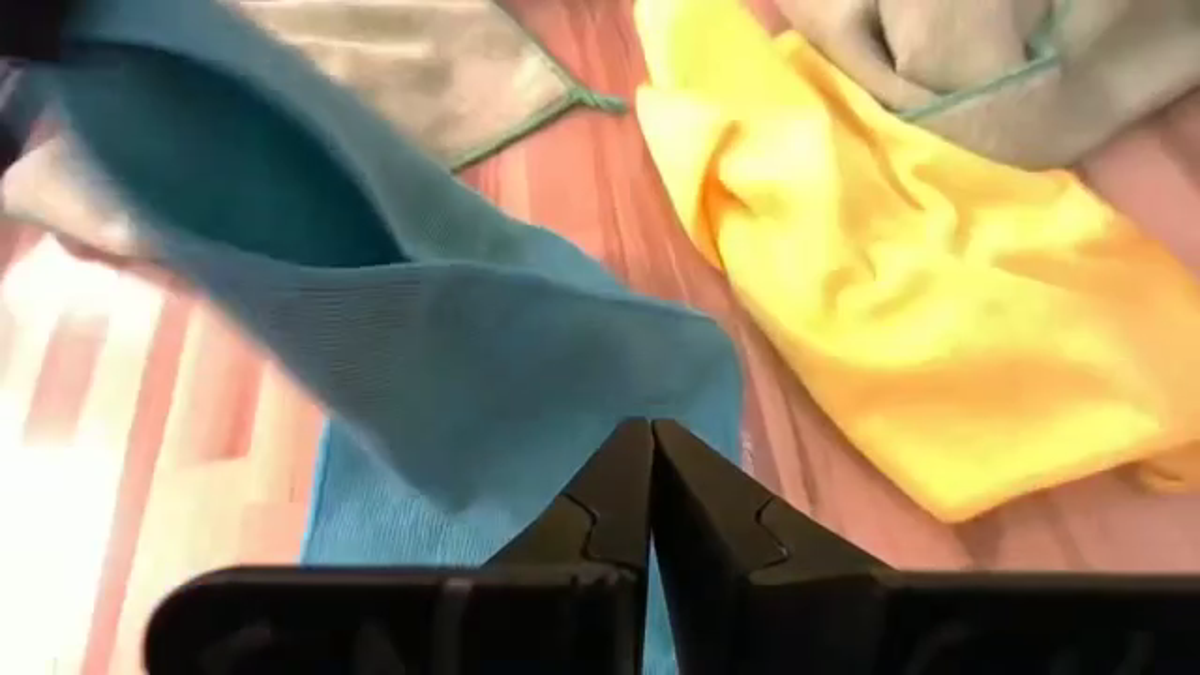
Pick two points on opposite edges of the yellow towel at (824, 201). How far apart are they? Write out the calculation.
Physical span ≈ 26.1 cm
Opposite edges: (648, 59), (1143, 458)
Apparent span = √((1143 − 648)² + (458 − 59)²) = 636 px
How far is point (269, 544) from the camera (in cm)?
24.2
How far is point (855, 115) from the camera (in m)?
0.29
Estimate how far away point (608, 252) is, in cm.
29.1
